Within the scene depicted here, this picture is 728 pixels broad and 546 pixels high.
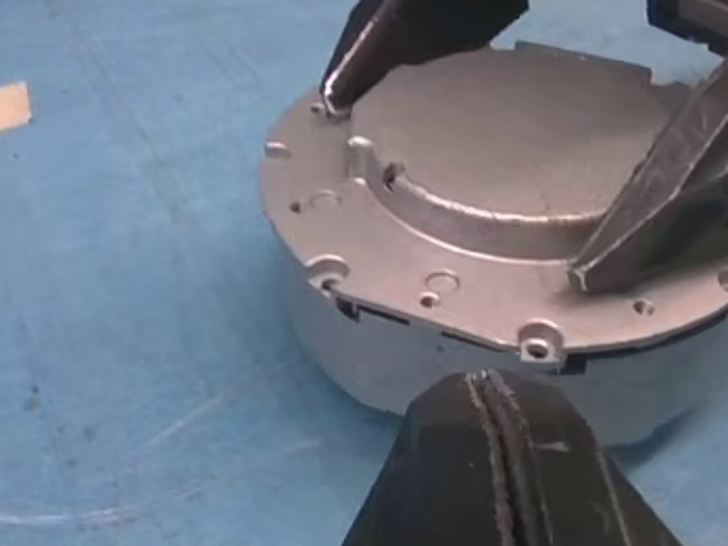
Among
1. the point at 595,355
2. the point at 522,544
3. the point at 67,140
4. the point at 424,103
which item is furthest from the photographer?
the point at 67,140

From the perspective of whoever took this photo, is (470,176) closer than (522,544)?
No

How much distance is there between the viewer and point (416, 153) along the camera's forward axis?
5.59 inches

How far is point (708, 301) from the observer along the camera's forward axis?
12.2 cm

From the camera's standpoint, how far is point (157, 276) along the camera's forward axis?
189mm

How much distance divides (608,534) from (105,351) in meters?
0.130

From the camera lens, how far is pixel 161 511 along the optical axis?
0.143 meters

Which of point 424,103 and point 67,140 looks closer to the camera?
point 424,103

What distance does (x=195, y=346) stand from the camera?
17.3cm

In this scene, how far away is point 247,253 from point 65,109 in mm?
89

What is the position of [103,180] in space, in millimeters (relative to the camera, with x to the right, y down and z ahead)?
(-68, -24, 218)

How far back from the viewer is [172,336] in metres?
0.175

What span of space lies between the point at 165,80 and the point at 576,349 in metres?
0.181

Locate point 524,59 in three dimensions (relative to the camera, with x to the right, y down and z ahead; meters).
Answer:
(0.032, -0.042, 0.164)

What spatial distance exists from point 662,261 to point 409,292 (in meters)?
0.038

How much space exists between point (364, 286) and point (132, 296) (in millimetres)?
77

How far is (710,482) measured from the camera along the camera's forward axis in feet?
0.479

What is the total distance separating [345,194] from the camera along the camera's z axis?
14.4 cm

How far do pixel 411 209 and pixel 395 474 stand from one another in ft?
0.219

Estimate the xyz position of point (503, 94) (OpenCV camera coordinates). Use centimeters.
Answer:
(2.6, -3.3, 15.5)

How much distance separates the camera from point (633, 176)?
0.399ft

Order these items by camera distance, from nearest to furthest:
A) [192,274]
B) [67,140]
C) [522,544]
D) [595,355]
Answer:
[522,544], [595,355], [192,274], [67,140]

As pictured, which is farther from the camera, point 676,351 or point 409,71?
point 409,71
